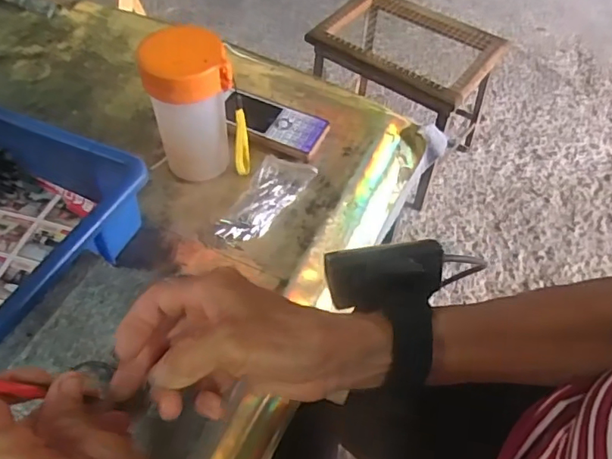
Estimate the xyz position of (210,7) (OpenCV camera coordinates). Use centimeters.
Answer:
(-29.8, -69.0, 167.4)

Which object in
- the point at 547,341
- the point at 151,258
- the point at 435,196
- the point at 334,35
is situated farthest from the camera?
the point at 435,196

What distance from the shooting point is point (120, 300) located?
0.377m

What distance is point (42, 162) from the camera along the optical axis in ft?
1.595

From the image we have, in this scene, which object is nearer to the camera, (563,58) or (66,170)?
(66,170)

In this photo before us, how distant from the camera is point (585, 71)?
1550mm

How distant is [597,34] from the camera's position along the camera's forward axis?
5.516ft

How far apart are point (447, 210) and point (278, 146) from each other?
2.495 ft

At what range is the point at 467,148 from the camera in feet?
4.377

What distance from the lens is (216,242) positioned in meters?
0.484

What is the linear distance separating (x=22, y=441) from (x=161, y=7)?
66.02 inches

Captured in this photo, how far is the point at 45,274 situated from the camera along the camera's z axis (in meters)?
0.387

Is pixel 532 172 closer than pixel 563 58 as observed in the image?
Yes

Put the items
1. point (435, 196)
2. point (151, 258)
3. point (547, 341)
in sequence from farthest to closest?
point (435, 196)
point (151, 258)
point (547, 341)

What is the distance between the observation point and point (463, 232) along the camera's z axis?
3.860ft

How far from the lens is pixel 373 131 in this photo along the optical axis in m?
0.578

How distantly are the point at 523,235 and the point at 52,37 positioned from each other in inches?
38.55

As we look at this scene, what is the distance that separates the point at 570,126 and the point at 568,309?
49.93 inches

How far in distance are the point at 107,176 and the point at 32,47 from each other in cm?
30.3

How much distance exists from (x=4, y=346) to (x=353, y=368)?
237 mm

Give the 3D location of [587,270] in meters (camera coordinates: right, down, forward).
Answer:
(0.592, 0.085, 1.122)

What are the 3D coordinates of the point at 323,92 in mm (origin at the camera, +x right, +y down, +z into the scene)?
(20, -154, 603)
